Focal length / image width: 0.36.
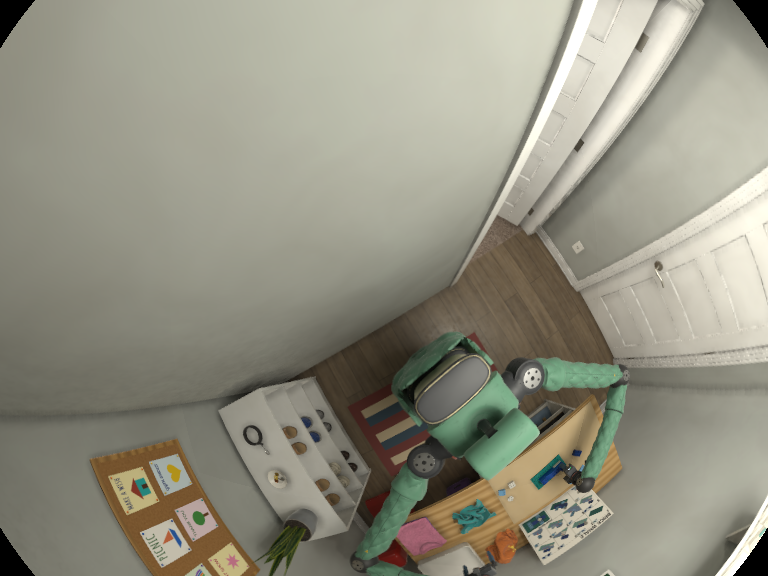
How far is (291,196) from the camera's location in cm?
36.4

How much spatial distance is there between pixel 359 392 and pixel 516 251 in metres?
1.658

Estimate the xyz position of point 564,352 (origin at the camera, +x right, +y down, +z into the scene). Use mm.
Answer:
(1439, 514, 1804)

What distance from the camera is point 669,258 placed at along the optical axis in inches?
35.25

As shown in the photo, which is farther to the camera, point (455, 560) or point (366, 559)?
point (455, 560)

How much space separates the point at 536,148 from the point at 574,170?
26.0 centimetres

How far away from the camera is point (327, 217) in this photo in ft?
1.516

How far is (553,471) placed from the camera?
0.938 metres

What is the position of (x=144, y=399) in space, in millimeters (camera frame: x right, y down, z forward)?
(-878, 409, 666)

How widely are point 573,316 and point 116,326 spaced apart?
256.0 centimetres

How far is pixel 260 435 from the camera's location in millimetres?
1104

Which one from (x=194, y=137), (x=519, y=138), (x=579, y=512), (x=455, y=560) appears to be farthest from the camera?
(x=455, y=560)

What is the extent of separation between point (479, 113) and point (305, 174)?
1.045ft

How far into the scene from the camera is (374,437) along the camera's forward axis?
5.969 ft

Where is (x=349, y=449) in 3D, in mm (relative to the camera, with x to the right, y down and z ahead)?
(-253, 1186, 1752)

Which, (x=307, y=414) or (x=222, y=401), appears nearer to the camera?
(x=222, y=401)

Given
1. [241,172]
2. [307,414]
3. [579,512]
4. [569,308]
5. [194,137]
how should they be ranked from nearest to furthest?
[194,137], [241,172], [579,512], [307,414], [569,308]

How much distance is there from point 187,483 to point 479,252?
2330 millimetres

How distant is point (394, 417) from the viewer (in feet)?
6.044

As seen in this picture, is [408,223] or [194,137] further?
[408,223]

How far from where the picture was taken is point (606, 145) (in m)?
0.914

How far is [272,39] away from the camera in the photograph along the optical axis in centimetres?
15.3

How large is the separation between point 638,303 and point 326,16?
2.109 m
